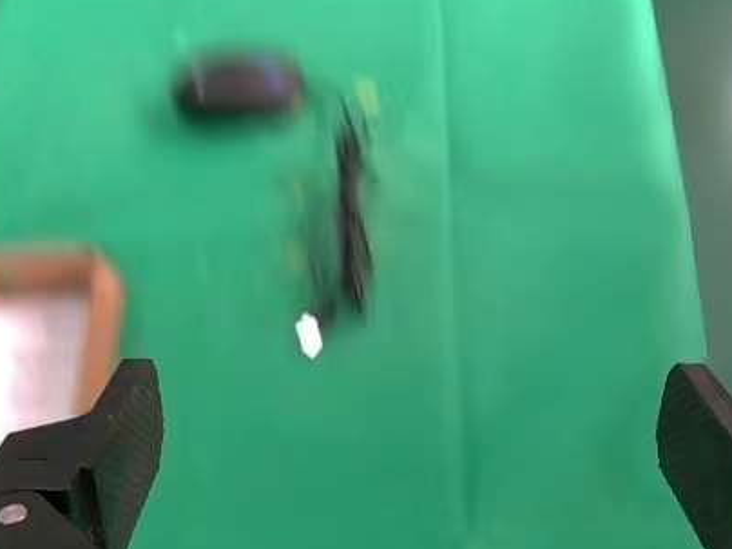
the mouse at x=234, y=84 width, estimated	2.0 inches
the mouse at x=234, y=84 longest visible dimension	3.7 inches
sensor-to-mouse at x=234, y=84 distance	22.5 inches
